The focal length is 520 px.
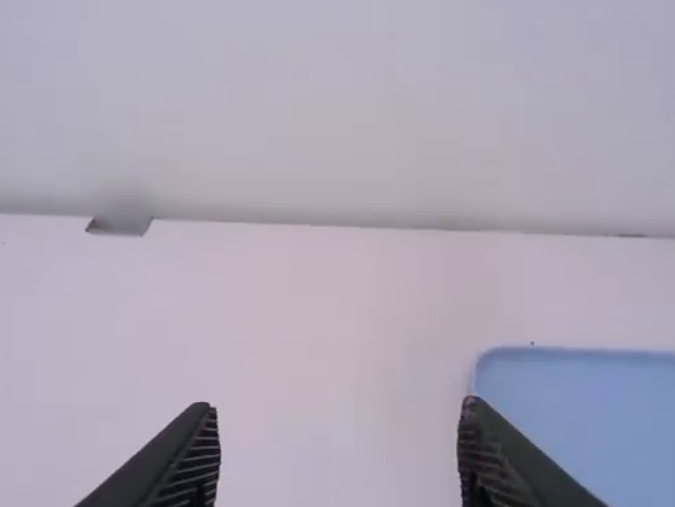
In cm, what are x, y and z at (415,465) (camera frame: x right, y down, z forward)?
(5.3, 14.3, 35.6)

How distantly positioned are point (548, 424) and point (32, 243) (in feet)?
1.664

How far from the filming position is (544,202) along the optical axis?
57.1 centimetres

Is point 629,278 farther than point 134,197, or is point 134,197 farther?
point 134,197

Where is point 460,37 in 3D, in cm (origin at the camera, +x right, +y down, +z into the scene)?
(11.2, -19.6, 46.6)

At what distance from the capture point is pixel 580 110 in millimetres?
506

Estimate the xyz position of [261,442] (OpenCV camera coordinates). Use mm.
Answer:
(-53, 131, 365)

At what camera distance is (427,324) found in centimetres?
46.0

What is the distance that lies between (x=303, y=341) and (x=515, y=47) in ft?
1.072

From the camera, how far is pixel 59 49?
0.484m

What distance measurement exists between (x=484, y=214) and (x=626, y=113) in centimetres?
17.0

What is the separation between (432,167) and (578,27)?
185 millimetres

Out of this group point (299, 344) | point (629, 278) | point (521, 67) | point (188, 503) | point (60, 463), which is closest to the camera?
point (188, 503)

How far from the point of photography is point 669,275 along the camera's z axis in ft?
1.718

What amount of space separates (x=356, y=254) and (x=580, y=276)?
0.736 ft

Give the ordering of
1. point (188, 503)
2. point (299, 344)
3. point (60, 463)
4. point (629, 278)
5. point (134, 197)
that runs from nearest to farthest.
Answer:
point (188, 503)
point (60, 463)
point (299, 344)
point (629, 278)
point (134, 197)

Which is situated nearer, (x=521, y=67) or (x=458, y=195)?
(x=521, y=67)

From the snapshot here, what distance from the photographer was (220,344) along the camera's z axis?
434 mm

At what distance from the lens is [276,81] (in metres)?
0.496

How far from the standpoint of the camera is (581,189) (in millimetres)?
559

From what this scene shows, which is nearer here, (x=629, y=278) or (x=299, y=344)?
(x=299, y=344)

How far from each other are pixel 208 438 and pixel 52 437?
0.338 meters

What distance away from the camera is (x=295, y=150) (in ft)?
1.773
